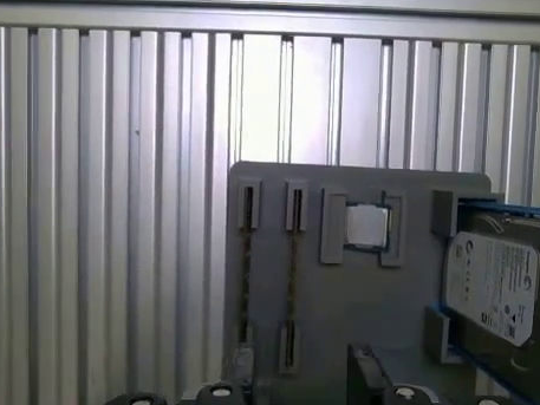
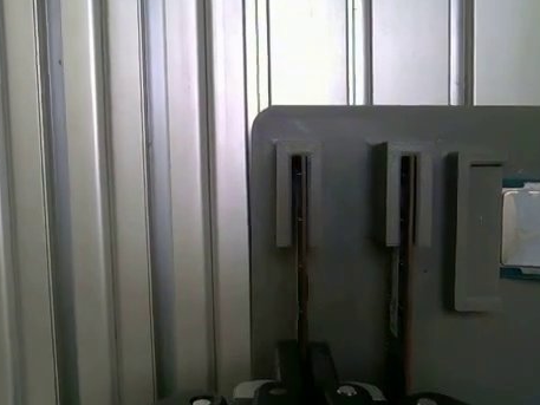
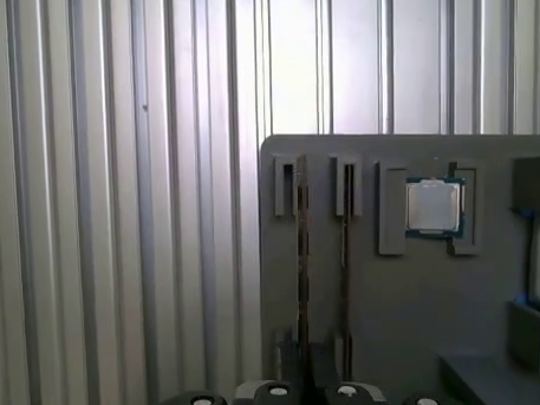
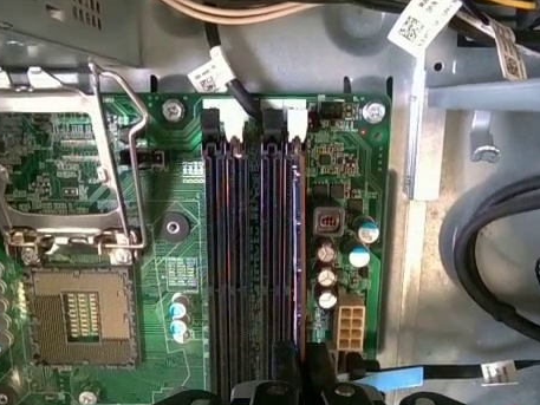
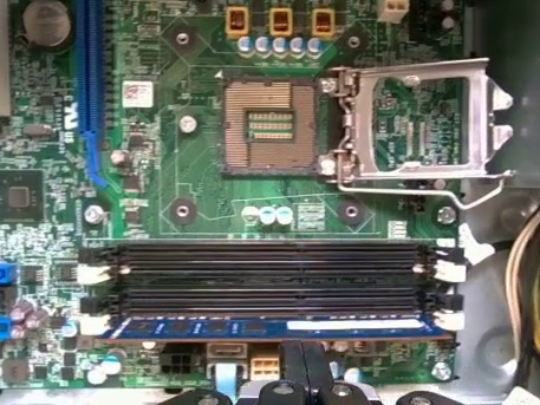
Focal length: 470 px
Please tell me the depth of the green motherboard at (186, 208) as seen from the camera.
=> Looks like 20.6 centimetres.
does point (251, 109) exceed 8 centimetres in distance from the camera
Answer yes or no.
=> Yes.
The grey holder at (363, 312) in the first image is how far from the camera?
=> 36.8 centimetres from the camera.
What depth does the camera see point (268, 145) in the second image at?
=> The depth is 17.3 centimetres.
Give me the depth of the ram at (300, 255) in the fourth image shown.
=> Estimated at 16.7 centimetres.
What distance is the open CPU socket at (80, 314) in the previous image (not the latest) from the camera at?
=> I'd say 18.3 centimetres.
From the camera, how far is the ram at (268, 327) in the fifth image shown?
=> Its depth is about 18.8 centimetres.
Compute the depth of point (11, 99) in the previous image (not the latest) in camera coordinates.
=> I'd say 14.2 centimetres.
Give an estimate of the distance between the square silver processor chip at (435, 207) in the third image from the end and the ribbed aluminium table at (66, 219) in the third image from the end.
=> Around 23.5 centimetres.
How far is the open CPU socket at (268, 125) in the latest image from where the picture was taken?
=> Looks like 20.5 centimetres.
